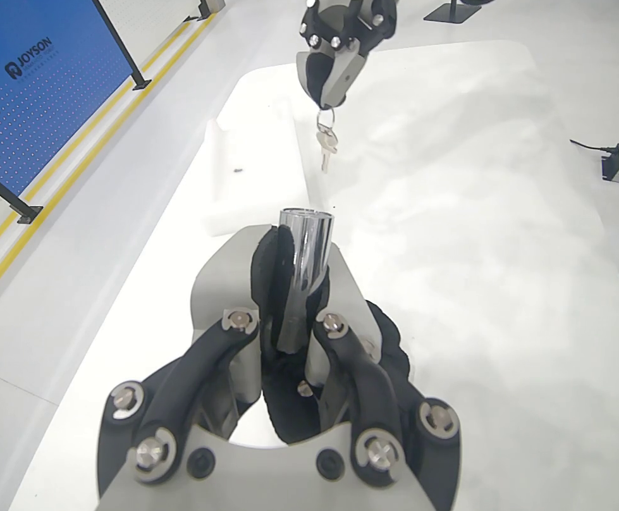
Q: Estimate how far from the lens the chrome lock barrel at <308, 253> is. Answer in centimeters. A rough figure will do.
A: 11 centimetres
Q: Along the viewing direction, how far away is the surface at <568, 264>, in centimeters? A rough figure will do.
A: 34 centimetres
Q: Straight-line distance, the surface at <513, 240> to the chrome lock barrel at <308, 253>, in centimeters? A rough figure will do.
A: 35 centimetres
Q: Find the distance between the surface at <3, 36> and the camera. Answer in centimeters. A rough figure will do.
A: 138 centimetres
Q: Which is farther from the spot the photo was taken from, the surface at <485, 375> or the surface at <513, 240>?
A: the surface at <513, 240>
